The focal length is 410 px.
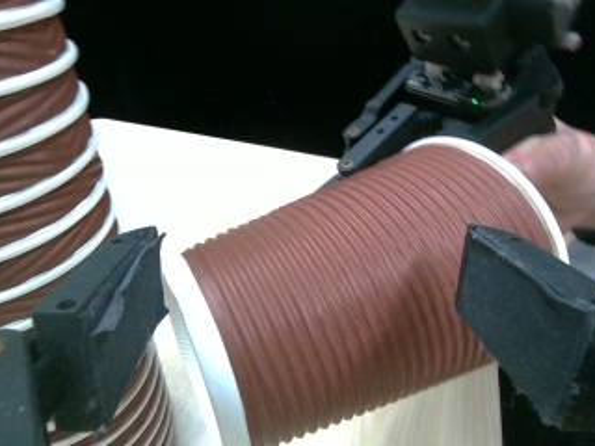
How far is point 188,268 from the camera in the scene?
130 mm

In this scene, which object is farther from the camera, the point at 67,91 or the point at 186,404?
the point at 186,404

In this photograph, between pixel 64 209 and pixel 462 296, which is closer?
pixel 462 296

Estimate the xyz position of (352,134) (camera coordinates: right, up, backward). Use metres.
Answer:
(0.028, 0.045, -0.210)

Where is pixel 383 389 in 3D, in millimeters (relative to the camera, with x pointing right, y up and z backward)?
(28, -55, -134)

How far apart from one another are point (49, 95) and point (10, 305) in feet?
0.23

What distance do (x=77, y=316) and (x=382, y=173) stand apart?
0.11 metres

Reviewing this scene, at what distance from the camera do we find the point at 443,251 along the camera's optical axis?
125mm

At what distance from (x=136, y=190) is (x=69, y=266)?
35.8 centimetres

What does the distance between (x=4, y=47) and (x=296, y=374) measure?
4.90 inches

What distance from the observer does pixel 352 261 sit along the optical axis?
12.2cm

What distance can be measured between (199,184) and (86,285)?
1.410ft

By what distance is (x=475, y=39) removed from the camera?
0.17 m

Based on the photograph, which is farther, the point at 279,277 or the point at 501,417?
the point at 501,417

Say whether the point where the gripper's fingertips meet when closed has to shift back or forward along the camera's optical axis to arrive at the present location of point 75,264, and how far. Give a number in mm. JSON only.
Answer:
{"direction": "forward", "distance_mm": 22}

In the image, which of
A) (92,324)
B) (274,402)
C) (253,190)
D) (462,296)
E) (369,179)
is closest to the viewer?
(92,324)

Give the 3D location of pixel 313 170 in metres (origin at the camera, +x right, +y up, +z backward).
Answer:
(0.019, 0.068, -0.523)

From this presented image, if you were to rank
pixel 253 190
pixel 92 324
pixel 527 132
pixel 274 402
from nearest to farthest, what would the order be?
1. pixel 92 324
2. pixel 274 402
3. pixel 527 132
4. pixel 253 190

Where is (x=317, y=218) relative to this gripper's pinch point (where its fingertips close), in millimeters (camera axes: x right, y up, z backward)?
(4, 9, -19)

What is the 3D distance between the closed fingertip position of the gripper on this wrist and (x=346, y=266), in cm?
1.5

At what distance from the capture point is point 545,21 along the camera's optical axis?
0.17 m

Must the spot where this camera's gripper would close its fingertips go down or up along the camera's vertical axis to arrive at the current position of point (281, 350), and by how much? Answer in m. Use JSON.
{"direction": "down", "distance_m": 0.030}

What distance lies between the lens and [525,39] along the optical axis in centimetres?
17.3

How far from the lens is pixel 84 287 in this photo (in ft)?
0.22

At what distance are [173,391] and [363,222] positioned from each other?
0.688ft

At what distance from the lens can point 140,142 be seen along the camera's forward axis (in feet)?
1.88

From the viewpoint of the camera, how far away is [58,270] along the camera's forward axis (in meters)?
0.13
